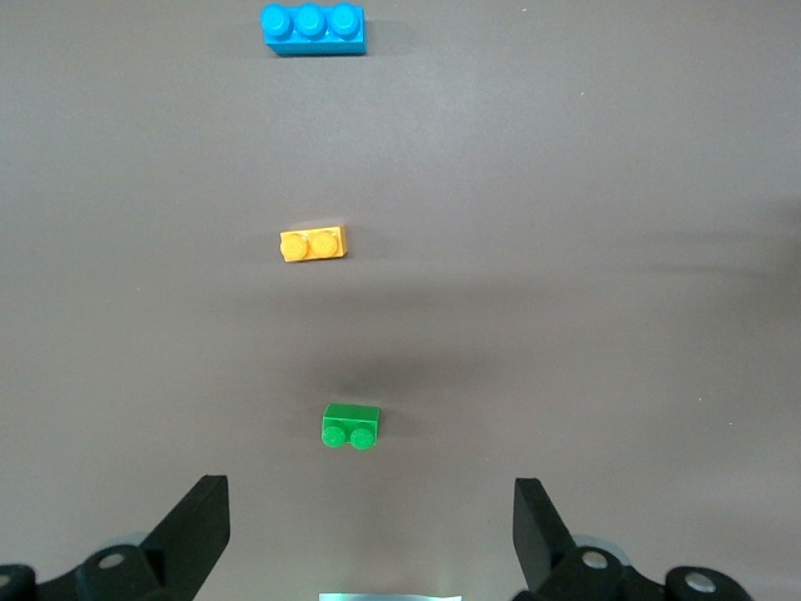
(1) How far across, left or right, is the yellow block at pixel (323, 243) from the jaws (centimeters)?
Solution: left by 7.5
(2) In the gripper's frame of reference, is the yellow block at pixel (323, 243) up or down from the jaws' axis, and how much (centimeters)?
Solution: up by 9.7
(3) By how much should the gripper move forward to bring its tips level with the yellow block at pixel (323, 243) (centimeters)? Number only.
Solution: 35.4
